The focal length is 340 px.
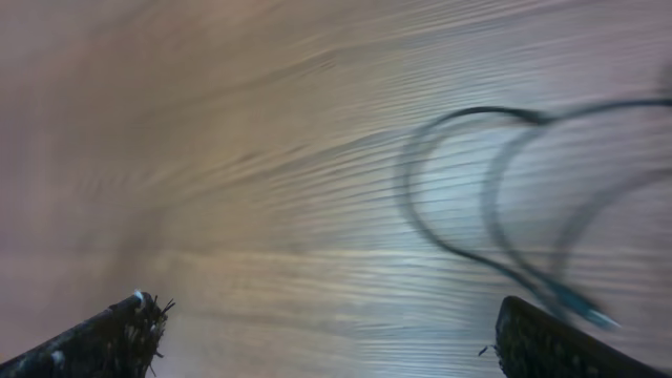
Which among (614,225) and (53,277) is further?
(53,277)

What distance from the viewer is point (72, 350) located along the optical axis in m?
0.064

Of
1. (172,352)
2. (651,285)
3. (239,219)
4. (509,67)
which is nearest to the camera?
(651,285)

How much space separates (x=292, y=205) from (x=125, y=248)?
306 mm

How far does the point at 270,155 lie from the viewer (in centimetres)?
41.2

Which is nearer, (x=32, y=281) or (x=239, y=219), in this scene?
(x=239, y=219)

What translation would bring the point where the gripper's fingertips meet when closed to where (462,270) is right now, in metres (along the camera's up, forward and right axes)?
(-0.042, 0.220, 0.120)

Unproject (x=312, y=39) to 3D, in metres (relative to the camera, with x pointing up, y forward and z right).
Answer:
(0.172, 0.395, -0.024)

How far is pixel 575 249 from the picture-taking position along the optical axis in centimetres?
27.8

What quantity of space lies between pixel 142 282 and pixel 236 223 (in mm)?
199

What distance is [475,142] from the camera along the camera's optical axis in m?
0.315

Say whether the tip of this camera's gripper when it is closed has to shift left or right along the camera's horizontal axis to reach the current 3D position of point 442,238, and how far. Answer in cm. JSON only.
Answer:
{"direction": "right", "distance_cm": 10.4}

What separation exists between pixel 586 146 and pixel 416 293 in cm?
19.5

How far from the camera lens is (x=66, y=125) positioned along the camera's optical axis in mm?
604

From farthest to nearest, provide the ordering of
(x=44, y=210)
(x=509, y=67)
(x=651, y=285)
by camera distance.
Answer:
(x=44, y=210), (x=509, y=67), (x=651, y=285)

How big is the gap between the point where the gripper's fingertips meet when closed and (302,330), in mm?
315

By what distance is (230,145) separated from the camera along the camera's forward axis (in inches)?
17.32

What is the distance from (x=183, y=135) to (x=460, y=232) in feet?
1.259

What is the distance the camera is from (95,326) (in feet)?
0.238

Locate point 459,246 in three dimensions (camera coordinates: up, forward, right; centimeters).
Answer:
(-5.5, 31.7, 11.8)

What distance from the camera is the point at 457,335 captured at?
0.313m

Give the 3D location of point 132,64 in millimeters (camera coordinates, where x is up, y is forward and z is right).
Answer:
(194, 533, -316)

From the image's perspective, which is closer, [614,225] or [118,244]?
[614,225]

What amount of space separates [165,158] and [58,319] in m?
0.370

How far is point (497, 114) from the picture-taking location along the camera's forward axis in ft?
1.011

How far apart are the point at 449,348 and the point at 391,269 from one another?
8.8 cm

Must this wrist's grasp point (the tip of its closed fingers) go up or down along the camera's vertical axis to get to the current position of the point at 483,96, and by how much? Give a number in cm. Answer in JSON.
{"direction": "up", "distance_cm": 11.9}
